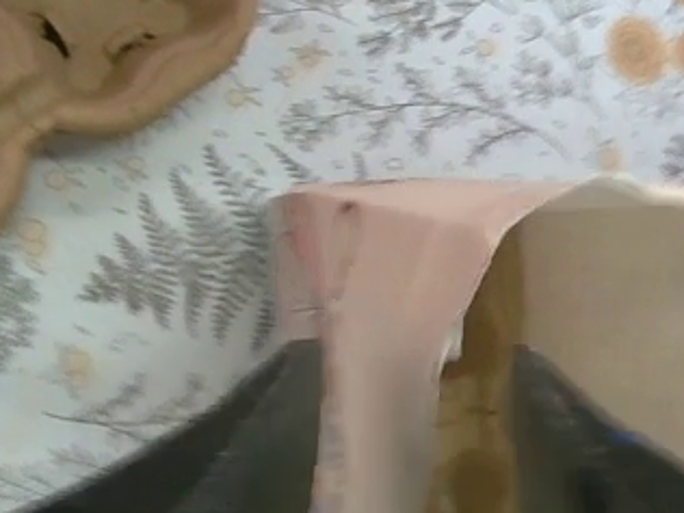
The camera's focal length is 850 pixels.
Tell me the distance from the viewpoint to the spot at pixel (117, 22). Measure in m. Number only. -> 0.367
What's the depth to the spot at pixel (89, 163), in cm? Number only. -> 38.7
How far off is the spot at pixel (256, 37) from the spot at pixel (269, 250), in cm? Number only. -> 10.1
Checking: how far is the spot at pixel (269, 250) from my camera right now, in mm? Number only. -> 408
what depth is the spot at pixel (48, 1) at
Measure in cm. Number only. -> 35.8
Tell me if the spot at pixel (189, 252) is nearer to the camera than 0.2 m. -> no
